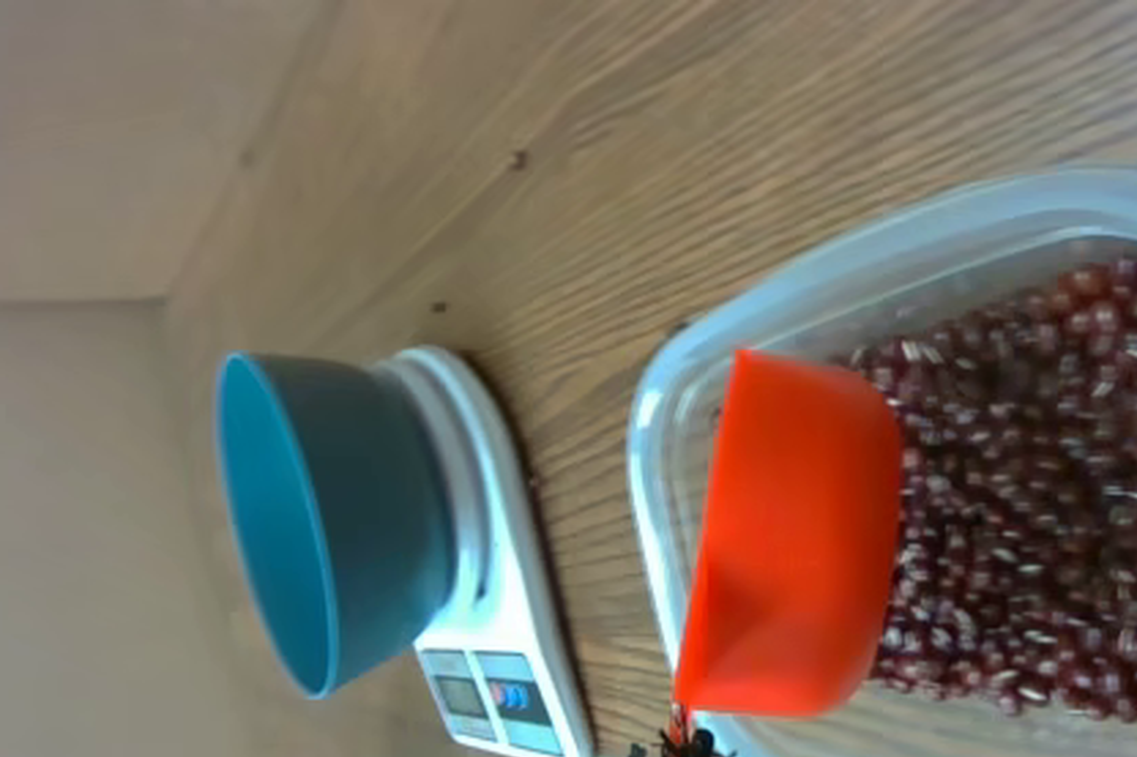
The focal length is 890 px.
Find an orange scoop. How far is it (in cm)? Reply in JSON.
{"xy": [783, 627], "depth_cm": 14.0}
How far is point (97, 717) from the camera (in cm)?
99.1
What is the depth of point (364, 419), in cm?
38.3
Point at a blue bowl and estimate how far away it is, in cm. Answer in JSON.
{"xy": [340, 517], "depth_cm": 35.8}
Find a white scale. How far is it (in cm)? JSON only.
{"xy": [493, 646], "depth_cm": 44.3}
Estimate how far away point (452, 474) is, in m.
0.403
